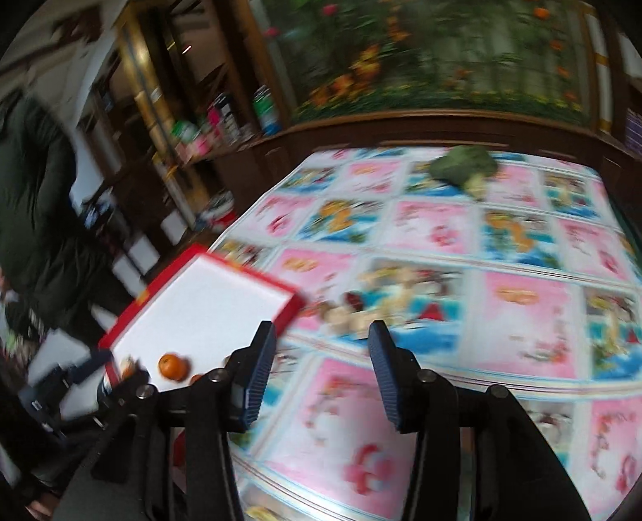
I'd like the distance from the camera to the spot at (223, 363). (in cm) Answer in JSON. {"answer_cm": 25.9}
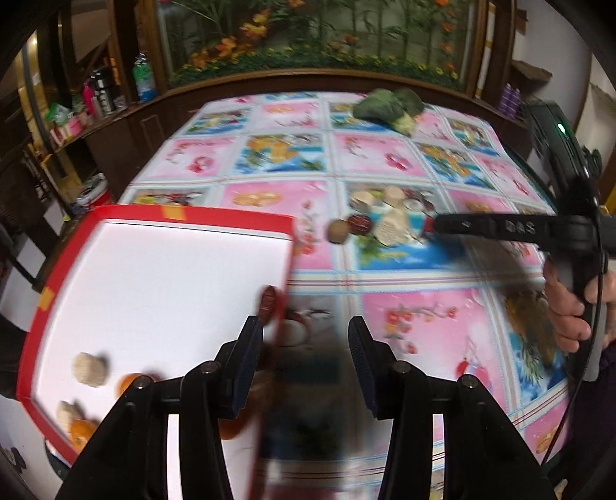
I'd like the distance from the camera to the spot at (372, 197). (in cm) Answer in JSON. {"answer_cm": 22.4}
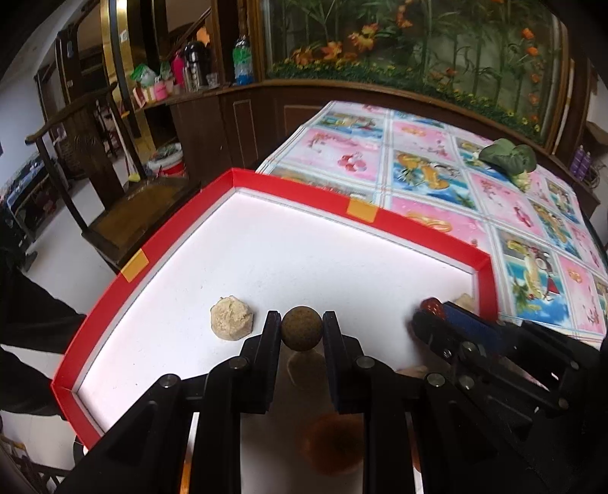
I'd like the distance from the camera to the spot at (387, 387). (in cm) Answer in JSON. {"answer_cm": 6.4}
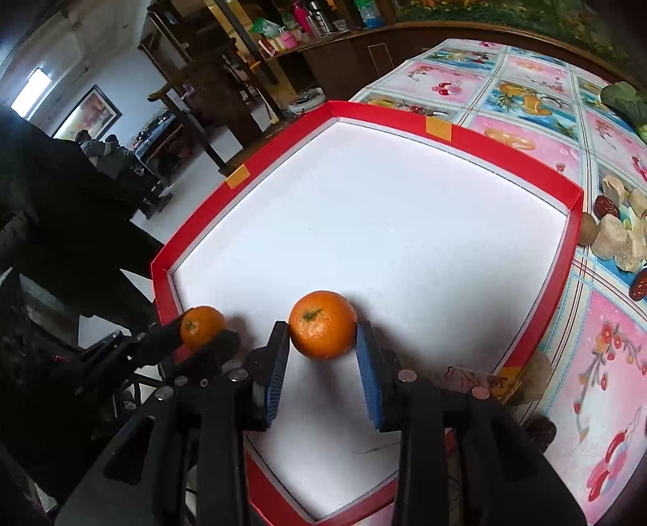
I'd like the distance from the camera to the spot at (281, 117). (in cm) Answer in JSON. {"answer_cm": 102.9}
